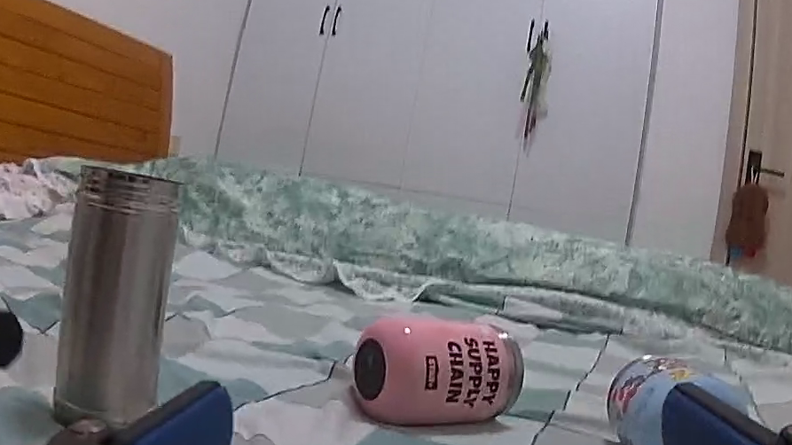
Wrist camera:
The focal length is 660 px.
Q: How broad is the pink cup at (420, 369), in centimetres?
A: 7.6 centimetres
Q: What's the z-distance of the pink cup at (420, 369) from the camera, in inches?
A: 17.4 inches
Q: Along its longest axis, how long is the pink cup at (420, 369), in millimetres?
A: 126 millimetres
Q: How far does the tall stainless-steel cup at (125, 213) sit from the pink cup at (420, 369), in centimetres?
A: 22.3 centimetres
